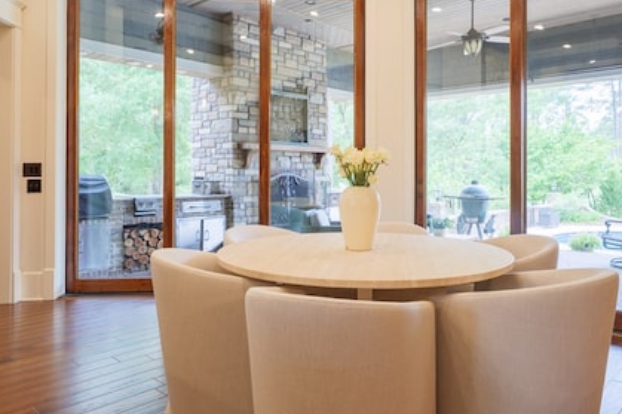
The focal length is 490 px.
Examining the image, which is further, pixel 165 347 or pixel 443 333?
pixel 165 347

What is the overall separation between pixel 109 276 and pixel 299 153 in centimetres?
198

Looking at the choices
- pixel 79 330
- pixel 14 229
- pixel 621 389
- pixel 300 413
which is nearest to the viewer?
pixel 300 413

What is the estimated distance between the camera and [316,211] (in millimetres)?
4571

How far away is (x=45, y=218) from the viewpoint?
4.16 m

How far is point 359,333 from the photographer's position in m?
1.40

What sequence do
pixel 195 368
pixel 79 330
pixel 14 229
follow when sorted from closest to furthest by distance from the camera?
1. pixel 195 368
2. pixel 79 330
3. pixel 14 229

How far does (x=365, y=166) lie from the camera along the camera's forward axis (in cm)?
220

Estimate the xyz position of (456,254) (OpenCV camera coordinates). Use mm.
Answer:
(628, 200, 2089)

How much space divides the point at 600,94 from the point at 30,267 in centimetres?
459

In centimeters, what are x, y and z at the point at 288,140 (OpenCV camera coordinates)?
(-20, -62, 445)

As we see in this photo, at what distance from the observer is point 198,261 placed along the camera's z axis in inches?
86.3

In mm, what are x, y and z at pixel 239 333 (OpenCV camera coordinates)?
(-263, 465, 1876)

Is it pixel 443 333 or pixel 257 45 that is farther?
pixel 257 45

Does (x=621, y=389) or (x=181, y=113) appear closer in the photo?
(x=621, y=389)

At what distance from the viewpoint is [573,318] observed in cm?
152

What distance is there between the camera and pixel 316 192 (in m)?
4.55

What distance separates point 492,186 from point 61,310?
3.45 metres

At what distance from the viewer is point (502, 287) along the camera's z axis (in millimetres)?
1970

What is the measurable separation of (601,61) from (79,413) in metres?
3.73

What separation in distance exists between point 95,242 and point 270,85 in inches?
82.1

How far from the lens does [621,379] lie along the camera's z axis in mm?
2498

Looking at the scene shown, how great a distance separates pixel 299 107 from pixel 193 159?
1075 millimetres
